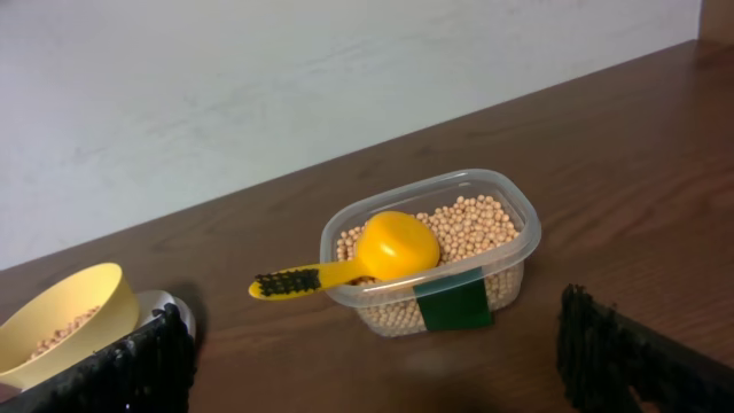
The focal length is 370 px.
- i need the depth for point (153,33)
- Depth: 50.6 cm.
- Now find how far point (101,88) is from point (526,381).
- About 63.6 cm.
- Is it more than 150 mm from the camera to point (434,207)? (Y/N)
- Y
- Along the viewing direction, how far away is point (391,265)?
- Depth: 26.6 cm.
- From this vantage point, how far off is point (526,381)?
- I'd say 23.6 cm.
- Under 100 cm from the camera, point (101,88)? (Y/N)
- Y
